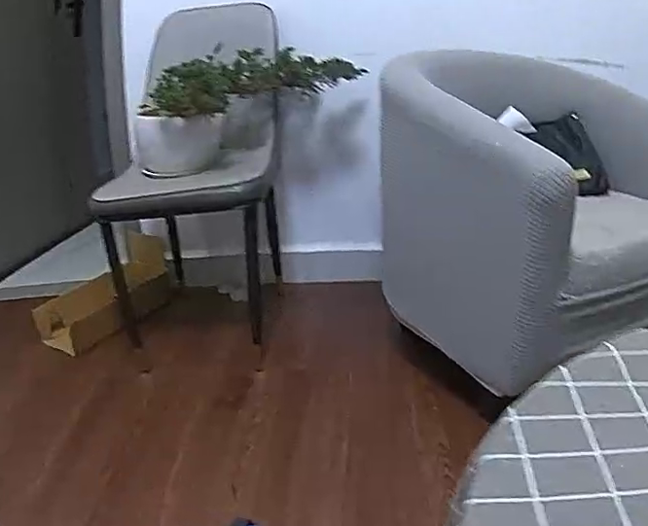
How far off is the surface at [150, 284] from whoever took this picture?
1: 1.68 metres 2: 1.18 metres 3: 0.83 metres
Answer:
1
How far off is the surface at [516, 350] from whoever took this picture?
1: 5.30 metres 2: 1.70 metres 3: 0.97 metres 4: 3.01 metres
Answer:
3
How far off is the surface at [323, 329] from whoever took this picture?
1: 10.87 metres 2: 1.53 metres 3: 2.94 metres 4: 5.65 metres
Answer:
2
